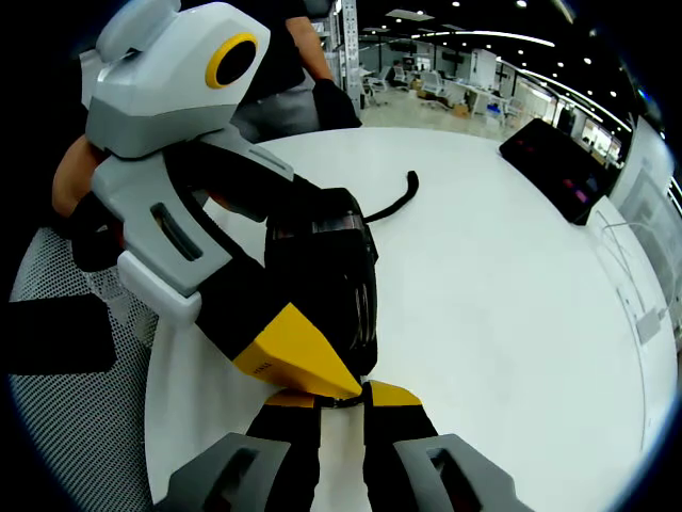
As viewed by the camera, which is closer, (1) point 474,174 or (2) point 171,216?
(2) point 171,216

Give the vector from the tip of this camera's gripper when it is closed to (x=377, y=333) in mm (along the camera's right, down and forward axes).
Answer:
(20, -17, 28)

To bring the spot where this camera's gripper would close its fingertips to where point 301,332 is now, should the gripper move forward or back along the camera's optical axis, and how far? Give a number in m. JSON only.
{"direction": "back", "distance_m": 0.052}

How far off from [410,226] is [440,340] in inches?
4.57

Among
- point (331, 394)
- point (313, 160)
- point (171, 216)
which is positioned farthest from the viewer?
point (313, 160)

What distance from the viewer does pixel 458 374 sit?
128mm

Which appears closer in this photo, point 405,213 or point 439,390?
point 439,390

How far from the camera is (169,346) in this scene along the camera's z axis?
149 mm

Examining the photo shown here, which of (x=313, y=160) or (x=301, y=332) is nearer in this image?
(x=301, y=332)

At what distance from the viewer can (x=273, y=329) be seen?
68 mm

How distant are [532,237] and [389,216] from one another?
7.02 inches

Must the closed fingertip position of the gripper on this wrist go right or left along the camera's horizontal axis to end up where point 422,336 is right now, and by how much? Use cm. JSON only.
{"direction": "right", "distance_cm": 5.2}

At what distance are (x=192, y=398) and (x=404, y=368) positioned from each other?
0.160 metres

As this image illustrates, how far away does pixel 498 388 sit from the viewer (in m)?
0.116

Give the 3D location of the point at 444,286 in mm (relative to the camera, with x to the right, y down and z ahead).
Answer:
(82, 13, 170)

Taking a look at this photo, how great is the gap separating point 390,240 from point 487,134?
3.254 m

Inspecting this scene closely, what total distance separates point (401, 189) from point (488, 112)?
4.524 meters

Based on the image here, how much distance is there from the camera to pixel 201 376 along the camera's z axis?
13.5 cm

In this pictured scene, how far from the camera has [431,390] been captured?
12.5 centimetres

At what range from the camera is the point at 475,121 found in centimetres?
256.6

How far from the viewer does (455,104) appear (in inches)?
104.75

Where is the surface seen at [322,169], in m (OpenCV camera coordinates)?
(-0.031, -0.147, 0.305)

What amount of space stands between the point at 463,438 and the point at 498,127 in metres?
4.227

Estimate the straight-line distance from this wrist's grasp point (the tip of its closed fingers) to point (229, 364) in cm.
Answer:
9.1

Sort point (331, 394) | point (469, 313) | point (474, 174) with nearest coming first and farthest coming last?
point (331, 394) < point (469, 313) < point (474, 174)

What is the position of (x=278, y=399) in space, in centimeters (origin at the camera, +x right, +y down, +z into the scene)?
(-2.9, 5.7, 8.5)

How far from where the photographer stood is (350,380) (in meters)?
0.084
